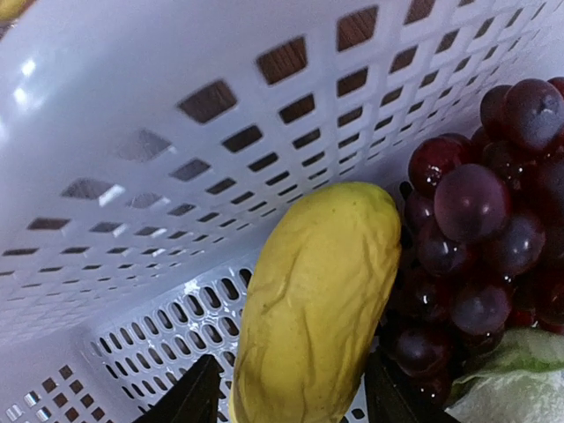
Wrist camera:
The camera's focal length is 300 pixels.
Operator: Which one is more distant from the lens: the perforated basket wall at pixel (176, 132) or the surface at (347, 275)?
Robot: surface at (347, 275)
Operator: Farther one, the surface at (320, 157) or the surface at (220, 333)?
Robot: surface at (220, 333)
Operator: Give an estimate of the distance between the perforated basket wall at pixel (176, 132) and the surface at (220, 333). Give it in centimeters. A rough figure will do. Leave out the unit.
Robot: 11
Operator: Depth of the surface at (523, 247) from the viewer in centimeters? A rough figure will do. Leave out the unit.
Robot: 6
Operator: How much distance lies between the surface at (281, 397) and the surface at (347, 275), point to point in centimeters? A rough figure will do. Leave out the unit.
Robot: 4
Operator: Could you estimate how far the surface at (444, 148) is from the camera in centimeters? A rough figure will do. Leave out the unit.
Robot: 8
